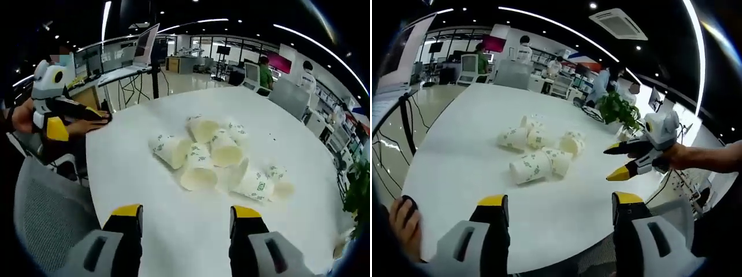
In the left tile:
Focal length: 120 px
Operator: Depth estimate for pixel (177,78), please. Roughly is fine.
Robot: Depth: 12 feet.
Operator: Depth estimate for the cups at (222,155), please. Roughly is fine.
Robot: Depth: 1 foot.
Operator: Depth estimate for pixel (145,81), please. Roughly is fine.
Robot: Depth: 11 feet.
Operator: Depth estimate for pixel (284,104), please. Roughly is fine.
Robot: Depth: 3 feet.
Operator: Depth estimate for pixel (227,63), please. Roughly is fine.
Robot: Depth: 13 feet.
